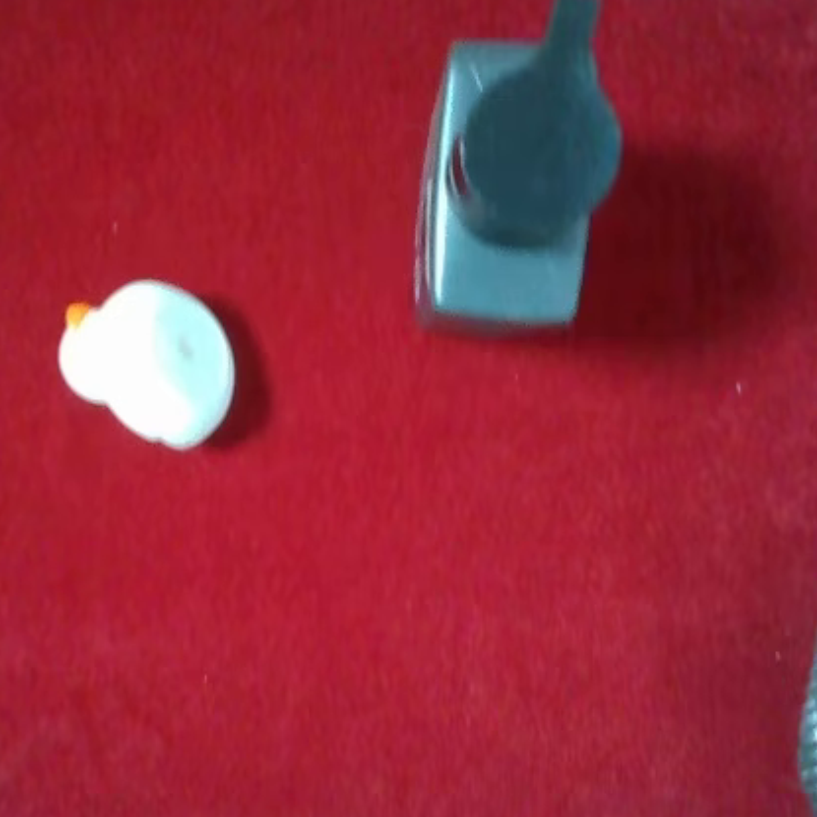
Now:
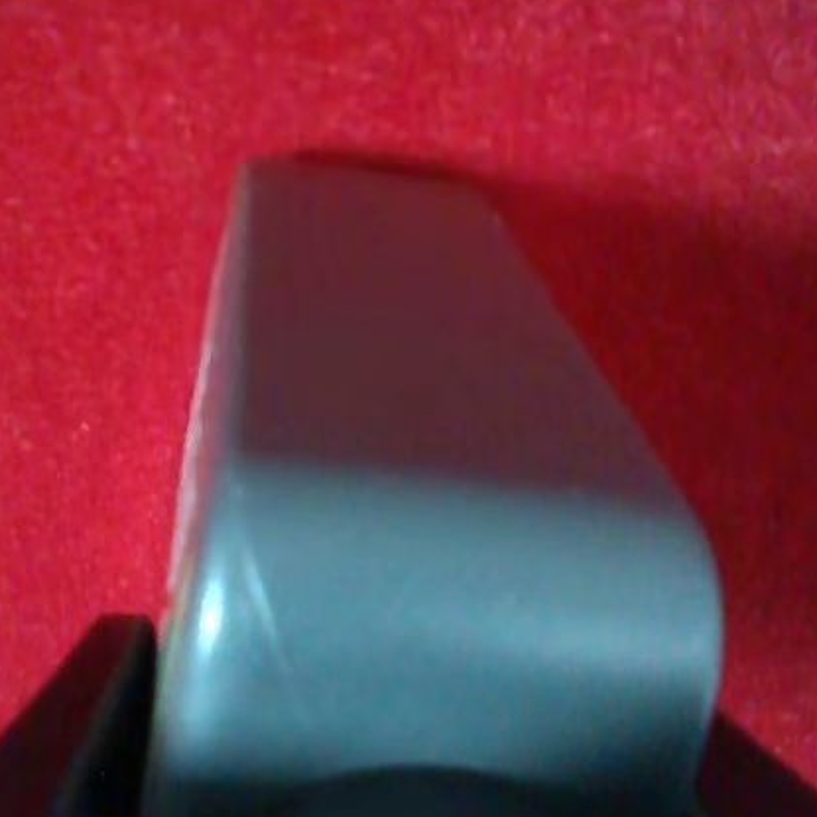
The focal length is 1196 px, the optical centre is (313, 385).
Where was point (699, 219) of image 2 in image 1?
[645, 155]
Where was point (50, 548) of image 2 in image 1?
[328, 328]
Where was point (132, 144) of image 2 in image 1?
[387, 120]
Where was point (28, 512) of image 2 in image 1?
[319, 308]
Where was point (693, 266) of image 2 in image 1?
[645, 177]
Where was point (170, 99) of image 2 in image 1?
[405, 100]
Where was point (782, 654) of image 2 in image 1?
[709, 387]
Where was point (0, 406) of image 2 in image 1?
[312, 249]
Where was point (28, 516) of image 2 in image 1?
[319, 310]
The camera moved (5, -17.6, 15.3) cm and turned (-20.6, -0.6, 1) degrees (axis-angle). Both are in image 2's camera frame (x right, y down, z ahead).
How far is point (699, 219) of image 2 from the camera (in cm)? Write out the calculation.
In image 1: (645, 155)
Lens distortion: small
Without the rotation = (645, 155) rotated by (20.6, 0.6, -1) degrees = (702, -357)
Disparity in y = -357 − 219 = -576 px
Pixels from centre = -357 − 385 = -742 px
Depth = (focal length × move down − pixels from centre × move ahead) ÷ disparity = (1196 × (-17.6) − (-742) × 15.3) ÷ (-576) = (-21049.6 − (-11352.6)) ÷ (-576) = -9697 ÷ (-576) = 16.8 cm
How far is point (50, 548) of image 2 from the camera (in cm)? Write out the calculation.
In image 1: (328, 328)
Lens distortion: small
Without the rotation = (328, 328) rotated by (20.6, 0.6, -1) degrees = (337, -131)
Disparity in y = -131 − 548 = -679 px
Pixels from centre = -131 − 385 = -516 px
Depth = (focal length × move down − pixels from centre × move ahead) ÷ disparity = (1196 × (-17.6) − (-516) × 15.3) ÷ (-679) = (-21049.6 − (-7894.8)) ÷ (-679) = -13154.8 ÷ (-679) = 19.4 cm
